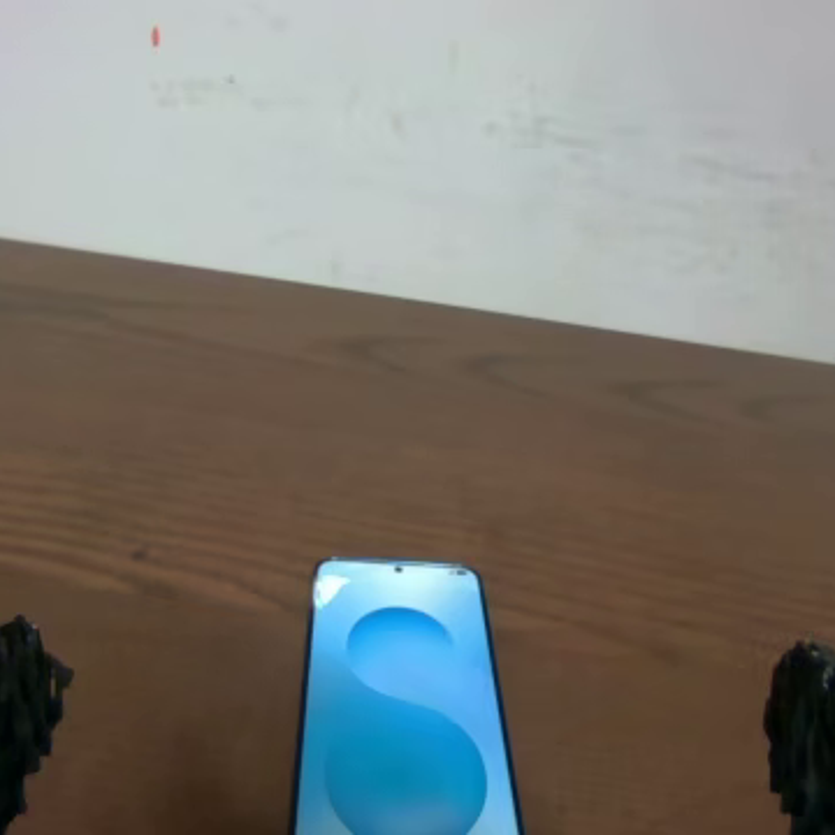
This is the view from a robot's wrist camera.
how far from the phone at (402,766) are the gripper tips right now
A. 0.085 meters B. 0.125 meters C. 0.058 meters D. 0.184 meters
D. 0.184 meters
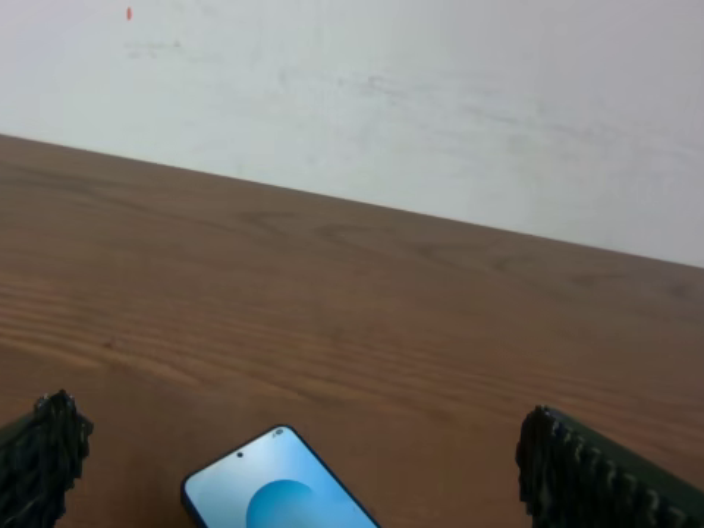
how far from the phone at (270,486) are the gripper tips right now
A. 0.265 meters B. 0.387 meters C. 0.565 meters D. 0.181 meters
D. 0.181 meters
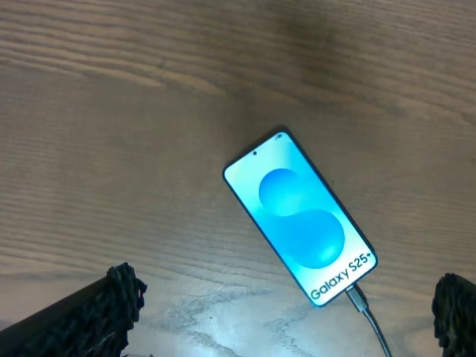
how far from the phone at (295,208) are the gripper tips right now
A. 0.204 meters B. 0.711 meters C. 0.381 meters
A. 0.204 meters
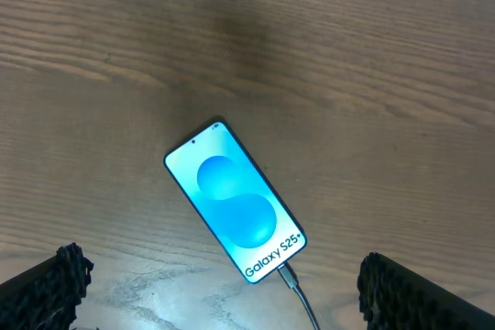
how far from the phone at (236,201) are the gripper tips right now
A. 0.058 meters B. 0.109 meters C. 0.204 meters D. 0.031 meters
C. 0.204 meters
